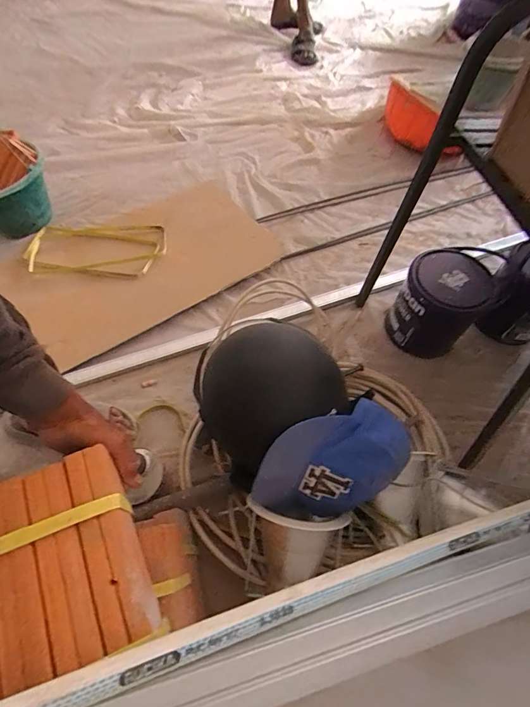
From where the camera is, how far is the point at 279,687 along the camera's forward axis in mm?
273

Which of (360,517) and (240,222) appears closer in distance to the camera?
(360,517)

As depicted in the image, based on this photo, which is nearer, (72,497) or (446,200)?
(72,497)

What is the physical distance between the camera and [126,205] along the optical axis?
1090mm

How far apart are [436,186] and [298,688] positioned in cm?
132.6

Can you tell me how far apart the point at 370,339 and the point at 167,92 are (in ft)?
4.060

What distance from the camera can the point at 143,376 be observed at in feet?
2.713

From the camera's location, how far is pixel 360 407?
0.555 metres

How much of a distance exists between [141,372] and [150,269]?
295 millimetres

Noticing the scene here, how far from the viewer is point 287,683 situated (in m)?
0.275

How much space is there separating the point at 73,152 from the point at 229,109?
0.612 meters

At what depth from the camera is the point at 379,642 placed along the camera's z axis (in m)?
0.297

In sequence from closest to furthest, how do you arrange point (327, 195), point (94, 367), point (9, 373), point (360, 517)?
point (9, 373), point (360, 517), point (94, 367), point (327, 195)

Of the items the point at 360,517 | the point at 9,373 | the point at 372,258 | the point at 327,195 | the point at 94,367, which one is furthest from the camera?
the point at 327,195

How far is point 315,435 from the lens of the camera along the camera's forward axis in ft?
1.642

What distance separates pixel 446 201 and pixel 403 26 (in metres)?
1.182

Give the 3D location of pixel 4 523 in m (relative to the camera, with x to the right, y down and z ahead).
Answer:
(-0.247, 0.161, 0.340)

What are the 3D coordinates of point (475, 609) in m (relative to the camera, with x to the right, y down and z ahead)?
(0.185, 0.225, 0.316)

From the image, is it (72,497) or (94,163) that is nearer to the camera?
(72,497)

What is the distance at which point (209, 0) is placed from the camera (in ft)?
5.432

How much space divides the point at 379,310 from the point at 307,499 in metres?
0.561

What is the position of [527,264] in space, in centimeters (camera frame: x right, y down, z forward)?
(56.2, -19.1, 76.9)

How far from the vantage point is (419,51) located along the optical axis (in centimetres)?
151.3
